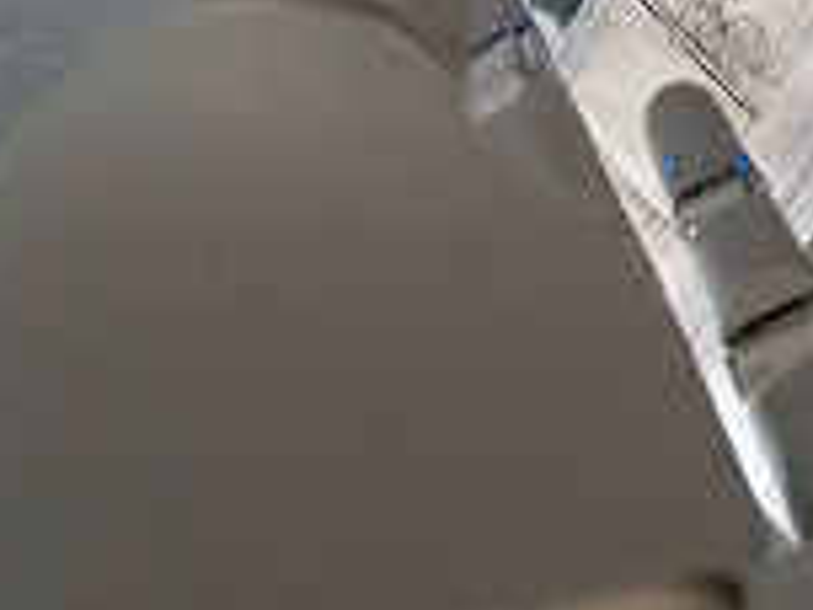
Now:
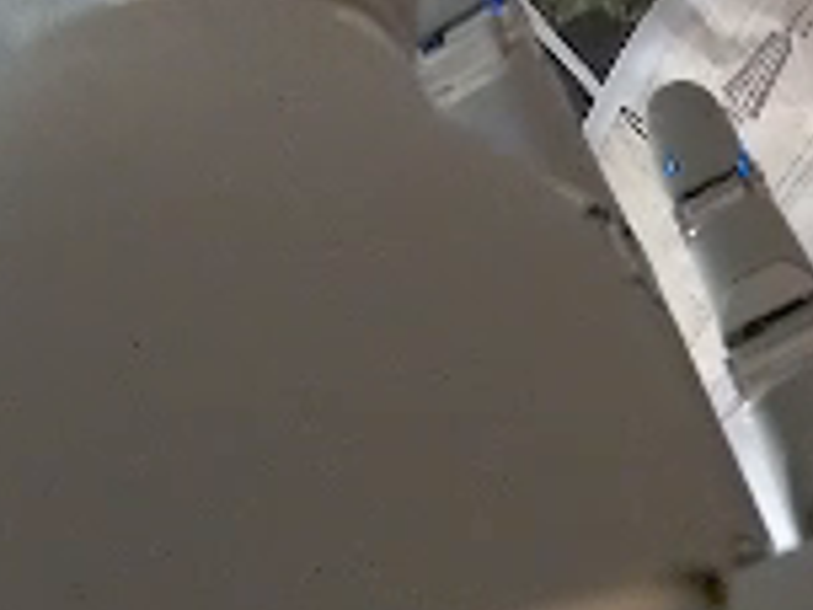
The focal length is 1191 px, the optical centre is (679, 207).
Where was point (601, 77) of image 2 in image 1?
out of view
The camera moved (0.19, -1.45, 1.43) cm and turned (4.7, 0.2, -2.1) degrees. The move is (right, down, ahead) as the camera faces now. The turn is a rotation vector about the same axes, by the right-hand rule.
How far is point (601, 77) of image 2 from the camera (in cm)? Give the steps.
Match in image 1: out of view, so can't triangulate
Depth ≈ 65.8 cm
